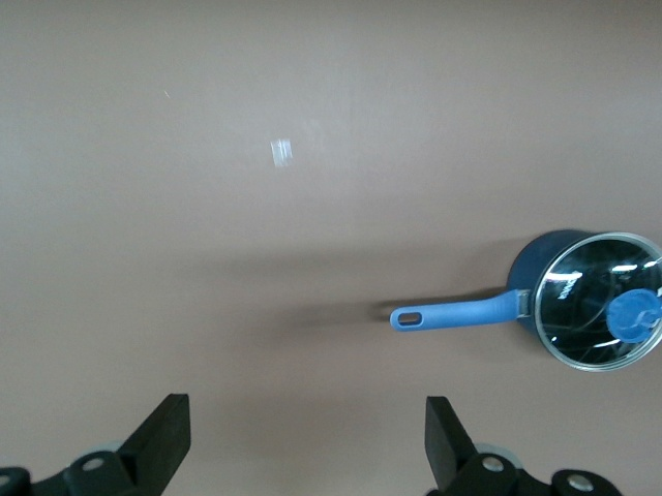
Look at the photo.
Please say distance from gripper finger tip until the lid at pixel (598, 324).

0.444 meters

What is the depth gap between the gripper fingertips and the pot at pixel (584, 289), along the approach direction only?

0.303 meters

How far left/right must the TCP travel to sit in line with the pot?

Right by 0.303 meters

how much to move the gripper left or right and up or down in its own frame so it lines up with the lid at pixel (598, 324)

Right by 0.322 meters, down by 0.050 meters

